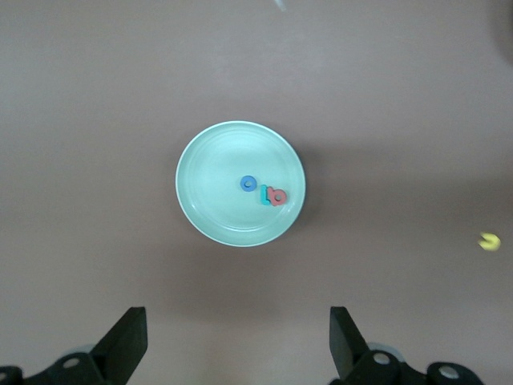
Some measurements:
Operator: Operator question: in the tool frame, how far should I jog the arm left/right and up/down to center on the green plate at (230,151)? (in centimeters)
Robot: 3.4 centimeters to the left; 10.2 centimeters up.
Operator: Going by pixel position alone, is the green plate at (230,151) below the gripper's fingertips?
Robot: No.
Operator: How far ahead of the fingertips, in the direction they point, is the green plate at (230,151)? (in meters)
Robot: 0.321 meters.
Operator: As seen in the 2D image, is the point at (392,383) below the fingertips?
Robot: Yes.
